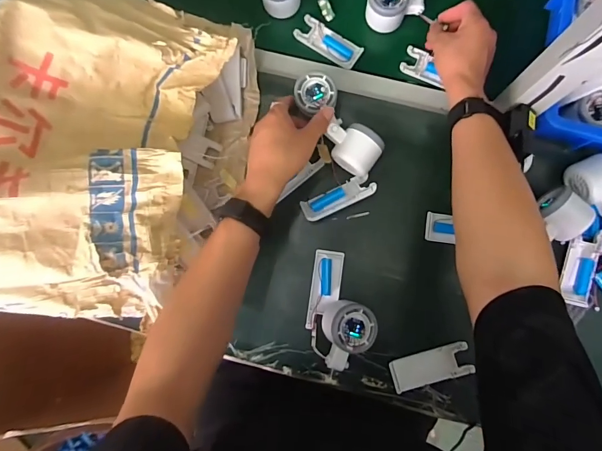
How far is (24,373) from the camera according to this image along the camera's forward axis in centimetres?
88.2

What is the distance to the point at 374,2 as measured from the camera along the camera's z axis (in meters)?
0.53

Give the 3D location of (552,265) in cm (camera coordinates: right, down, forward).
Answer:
(23.2, 3.6, 33.8)

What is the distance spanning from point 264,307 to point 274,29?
0.43 m

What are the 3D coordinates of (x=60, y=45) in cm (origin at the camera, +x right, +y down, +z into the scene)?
(-24.8, -18.7, 39.4)

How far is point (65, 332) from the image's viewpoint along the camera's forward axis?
0.95 m

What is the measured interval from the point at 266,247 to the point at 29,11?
0.37 metres

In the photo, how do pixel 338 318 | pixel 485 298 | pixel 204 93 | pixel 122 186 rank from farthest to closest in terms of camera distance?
pixel 204 93, pixel 338 318, pixel 122 186, pixel 485 298

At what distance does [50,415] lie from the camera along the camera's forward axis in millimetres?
910

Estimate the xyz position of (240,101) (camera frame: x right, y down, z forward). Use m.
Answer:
(-0.087, -0.181, 0.546)

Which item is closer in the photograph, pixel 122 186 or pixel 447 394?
pixel 122 186

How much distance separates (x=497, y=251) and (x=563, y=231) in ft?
0.71

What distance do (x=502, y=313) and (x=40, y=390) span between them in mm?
996

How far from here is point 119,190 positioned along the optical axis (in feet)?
1.35

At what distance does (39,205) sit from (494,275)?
0.44 metres

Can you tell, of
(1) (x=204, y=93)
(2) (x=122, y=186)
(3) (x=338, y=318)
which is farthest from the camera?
(1) (x=204, y=93)

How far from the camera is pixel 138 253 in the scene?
415 millimetres

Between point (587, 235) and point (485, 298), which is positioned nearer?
point (485, 298)

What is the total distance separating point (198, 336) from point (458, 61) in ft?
1.45

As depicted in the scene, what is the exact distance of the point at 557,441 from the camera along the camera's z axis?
10.72 inches

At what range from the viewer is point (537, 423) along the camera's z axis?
283 mm

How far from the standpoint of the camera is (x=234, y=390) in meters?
0.70

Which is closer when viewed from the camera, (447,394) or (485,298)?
(485,298)
